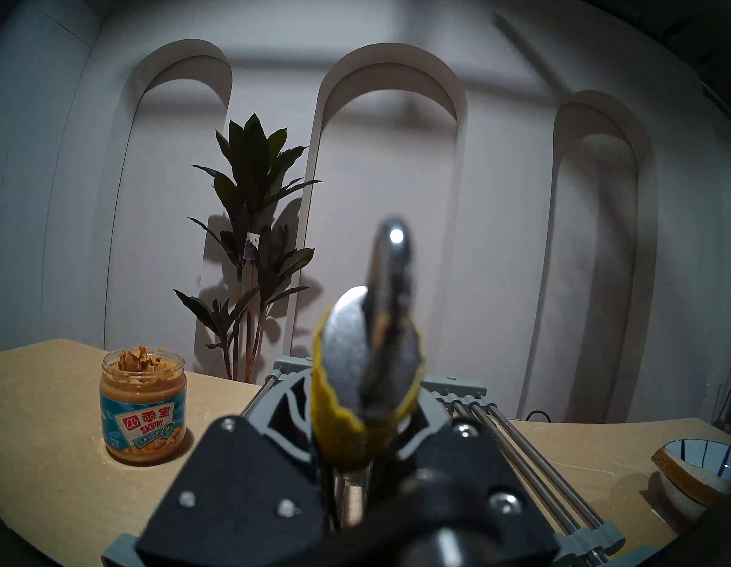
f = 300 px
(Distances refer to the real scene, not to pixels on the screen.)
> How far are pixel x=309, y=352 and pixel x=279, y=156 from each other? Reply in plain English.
Just about 1.07 metres.
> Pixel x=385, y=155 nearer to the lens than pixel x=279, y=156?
no
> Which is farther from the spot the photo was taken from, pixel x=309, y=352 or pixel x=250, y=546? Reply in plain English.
Pixel x=309, y=352 is more distant.
